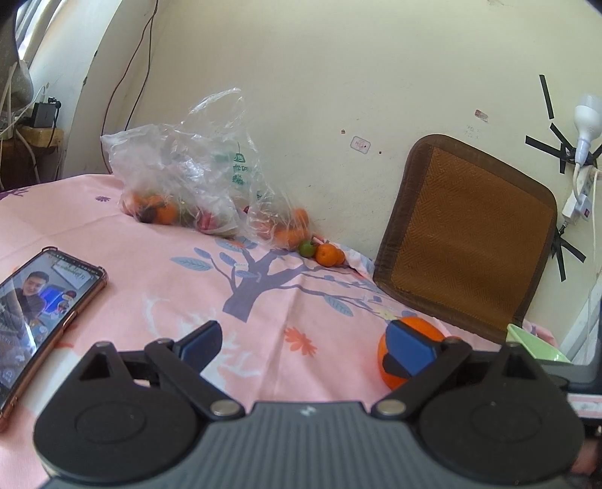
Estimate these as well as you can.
> camera to the surface at (131, 169) distance pls
Tell me briefly.
Roughly 0.306 m from the viewpoint.
> camera to the surface at (474, 342) distance pls
Tell me briefly.
Roughly 0.380 m from the viewpoint.
> camera to the surface at (498, 198) distance pls
Tell me briefly.
Roughly 0.442 m from the viewpoint.
> camera to the surface at (183, 40) distance pls
Tell me briefly.
Roughly 0.435 m from the viewpoint.
> camera to the surface at (367, 348) distance pls
Tell me briefly.
Roughly 0.262 m from the viewpoint.
> camera to the surface at (131, 109) distance pls
Tell me briefly.
Roughly 0.494 m from the viewpoint.
> Find the depth of the surface at (247, 350). Tell me briefly.
Close to 0.196 m.
> How far from the surface at (131, 169) is the surface at (367, 348)? Answer in a sentence.
I get 0.361 m.
